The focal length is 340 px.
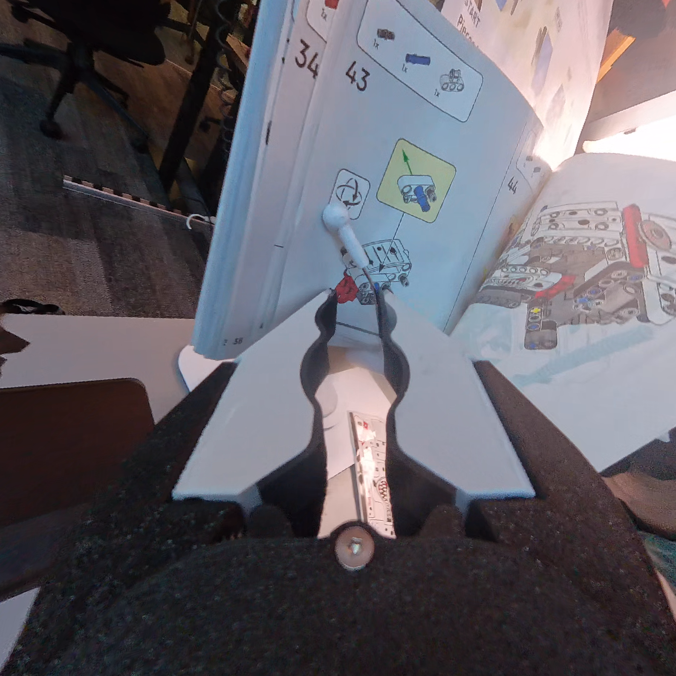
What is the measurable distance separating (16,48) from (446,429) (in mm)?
2275

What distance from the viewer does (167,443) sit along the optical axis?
7.6cm

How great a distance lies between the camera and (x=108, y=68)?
2.131 meters

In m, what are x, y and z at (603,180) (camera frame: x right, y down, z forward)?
(0.153, -0.090, 0.183)

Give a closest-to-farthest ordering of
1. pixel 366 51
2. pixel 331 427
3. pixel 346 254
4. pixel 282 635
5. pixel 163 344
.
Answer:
pixel 282 635 → pixel 366 51 → pixel 346 254 → pixel 163 344 → pixel 331 427

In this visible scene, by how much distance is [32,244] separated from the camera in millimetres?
1140

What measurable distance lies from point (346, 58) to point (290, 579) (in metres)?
0.134

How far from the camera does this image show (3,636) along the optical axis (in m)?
0.172

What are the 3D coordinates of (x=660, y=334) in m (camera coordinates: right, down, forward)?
(0.140, -0.001, 0.138)

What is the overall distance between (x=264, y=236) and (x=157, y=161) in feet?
6.955

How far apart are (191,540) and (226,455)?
0.054 feet

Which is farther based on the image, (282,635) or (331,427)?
(331,427)

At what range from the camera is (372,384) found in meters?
0.444

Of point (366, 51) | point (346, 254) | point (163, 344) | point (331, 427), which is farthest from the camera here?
point (331, 427)

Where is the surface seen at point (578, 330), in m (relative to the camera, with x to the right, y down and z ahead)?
(0.114, -0.003, 0.154)

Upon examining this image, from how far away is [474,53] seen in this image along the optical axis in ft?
0.439

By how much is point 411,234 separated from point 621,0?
2.237m

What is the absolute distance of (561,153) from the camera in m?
0.287

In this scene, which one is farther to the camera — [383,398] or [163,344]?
[383,398]

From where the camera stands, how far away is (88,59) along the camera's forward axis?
153.0cm

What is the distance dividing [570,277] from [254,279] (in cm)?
15.4

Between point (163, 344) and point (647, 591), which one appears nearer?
point (647, 591)

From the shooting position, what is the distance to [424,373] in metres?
0.091
